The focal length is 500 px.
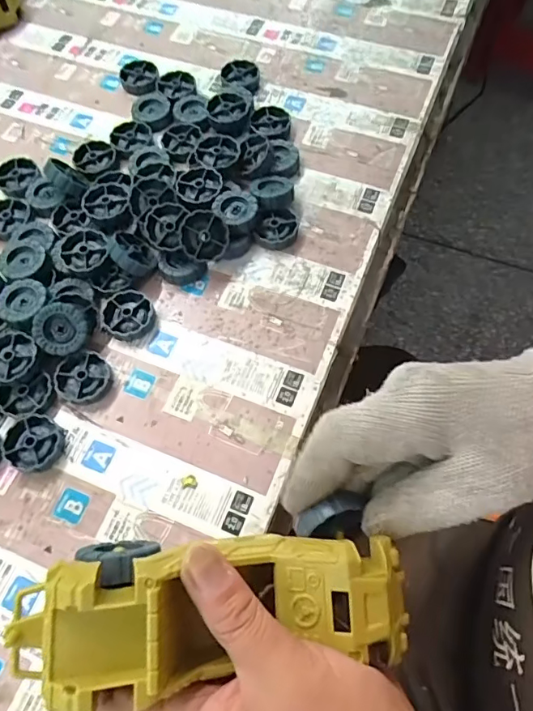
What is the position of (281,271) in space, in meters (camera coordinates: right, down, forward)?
(0.012, -0.070, 0.411)

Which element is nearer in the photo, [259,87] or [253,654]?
[253,654]

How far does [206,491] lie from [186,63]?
0.432m

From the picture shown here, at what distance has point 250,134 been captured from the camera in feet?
1.493

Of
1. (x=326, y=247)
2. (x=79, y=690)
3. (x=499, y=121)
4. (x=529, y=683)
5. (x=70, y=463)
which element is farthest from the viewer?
(x=499, y=121)

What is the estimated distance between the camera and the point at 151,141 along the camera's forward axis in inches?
18.18

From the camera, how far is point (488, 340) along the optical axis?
1124 mm

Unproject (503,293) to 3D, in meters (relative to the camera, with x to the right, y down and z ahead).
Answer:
(0.550, -0.144, 1.150)

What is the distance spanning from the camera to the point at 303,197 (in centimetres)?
44.0

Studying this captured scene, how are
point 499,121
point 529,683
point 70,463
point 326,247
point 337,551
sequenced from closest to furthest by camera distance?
point 337,551
point 529,683
point 70,463
point 326,247
point 499,121

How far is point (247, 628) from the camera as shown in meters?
0.199

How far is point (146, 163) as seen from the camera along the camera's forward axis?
1.468 feet

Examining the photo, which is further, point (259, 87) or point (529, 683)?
point (259, 87)

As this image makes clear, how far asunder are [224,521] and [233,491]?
0.020 metres

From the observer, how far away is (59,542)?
325 mm

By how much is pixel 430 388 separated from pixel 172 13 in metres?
0.545

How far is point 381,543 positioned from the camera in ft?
0.788

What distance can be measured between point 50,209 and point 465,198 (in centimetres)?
106.4

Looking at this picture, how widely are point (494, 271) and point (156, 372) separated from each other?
103.6 cm

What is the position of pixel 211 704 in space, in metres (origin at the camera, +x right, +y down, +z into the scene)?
(-0.023, 0.142, 0.202)

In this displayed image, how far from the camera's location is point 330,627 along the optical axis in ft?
0.713

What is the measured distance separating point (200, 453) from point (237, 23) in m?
0.469

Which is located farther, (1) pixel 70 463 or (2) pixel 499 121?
(2) pixel 499 121
